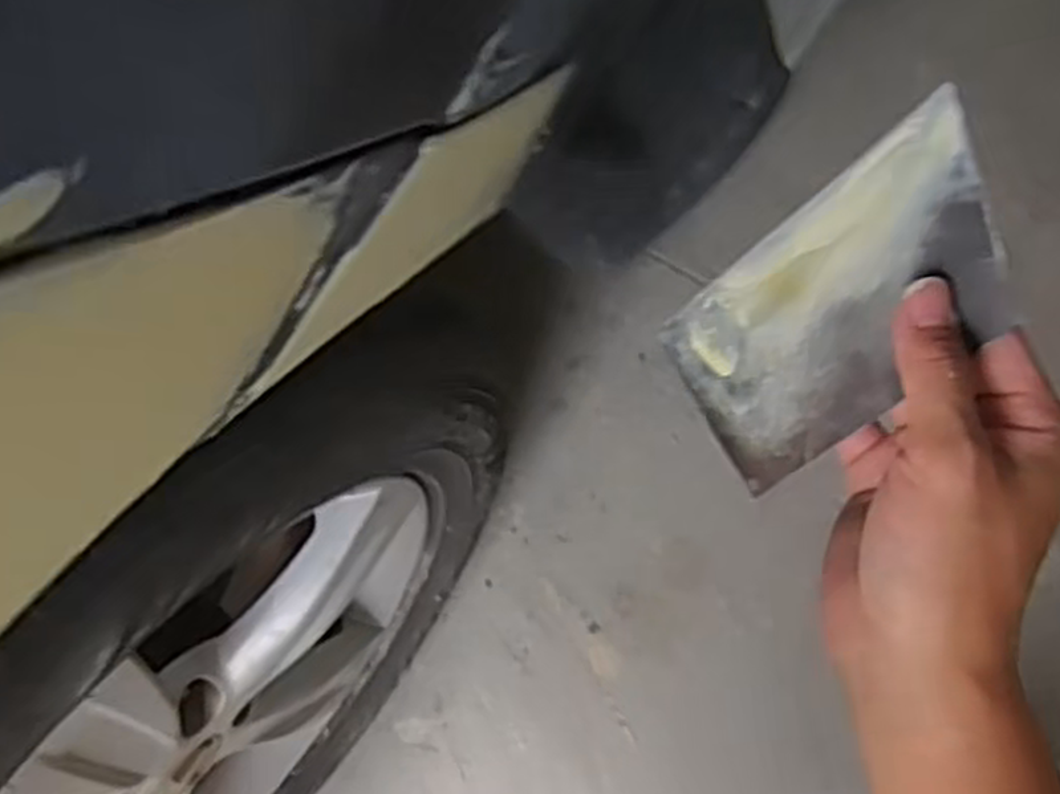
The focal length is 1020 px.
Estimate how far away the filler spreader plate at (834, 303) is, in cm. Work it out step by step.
Edges: (683, 384), (983, 181)
Physical size ≈ 12.5 cm
Size in pixels = √((983 − 683)² + (384 − 181)²) = 362 px
Depth = focal length × physical size / size in pixels = 1020 × 12.5 / 362 = 35.2 cm
